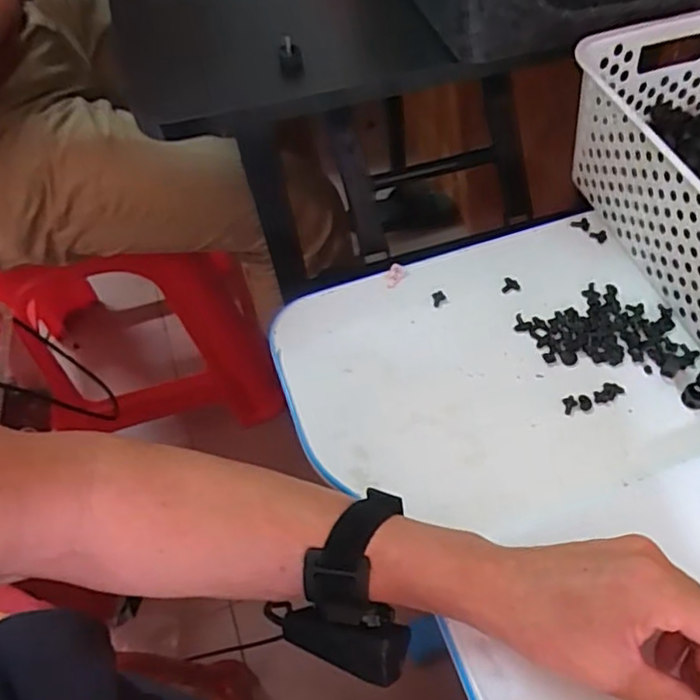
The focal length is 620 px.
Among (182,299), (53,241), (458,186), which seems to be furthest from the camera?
(458,186)

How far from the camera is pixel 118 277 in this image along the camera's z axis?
1.421 m

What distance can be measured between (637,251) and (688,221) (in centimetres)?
7.4

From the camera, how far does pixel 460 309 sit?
1.576ft

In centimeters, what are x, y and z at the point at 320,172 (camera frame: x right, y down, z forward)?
(-2.4, -19.6, 73.7)

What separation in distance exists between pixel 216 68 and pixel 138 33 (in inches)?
3.13

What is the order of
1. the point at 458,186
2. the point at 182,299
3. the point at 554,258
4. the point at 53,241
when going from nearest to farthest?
the point at 554,258 → the point at 53,241 → the point at 182,299 → the point at 458,186

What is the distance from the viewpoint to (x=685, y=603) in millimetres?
257

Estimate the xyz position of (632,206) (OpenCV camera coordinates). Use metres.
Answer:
(0.221, -0.108, 0.461)

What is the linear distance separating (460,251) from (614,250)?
12.7 cm

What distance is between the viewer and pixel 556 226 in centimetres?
52.8

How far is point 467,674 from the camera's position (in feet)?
1.056

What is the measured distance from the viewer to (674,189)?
0.406m

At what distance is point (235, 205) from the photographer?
0.770 m

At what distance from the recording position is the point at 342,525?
33.3cm

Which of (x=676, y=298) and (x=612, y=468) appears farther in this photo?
(x=676, y=298)

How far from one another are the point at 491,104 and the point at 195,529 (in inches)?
21.73

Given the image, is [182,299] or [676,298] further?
[182,299]

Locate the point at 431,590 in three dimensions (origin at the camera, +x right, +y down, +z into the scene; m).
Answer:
(0.044, 0.124, 0.304)

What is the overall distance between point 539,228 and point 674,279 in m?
0.130

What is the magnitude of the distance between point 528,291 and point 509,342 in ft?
0.170

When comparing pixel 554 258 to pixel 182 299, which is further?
pixel 182 299

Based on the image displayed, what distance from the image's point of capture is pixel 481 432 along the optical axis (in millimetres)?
411
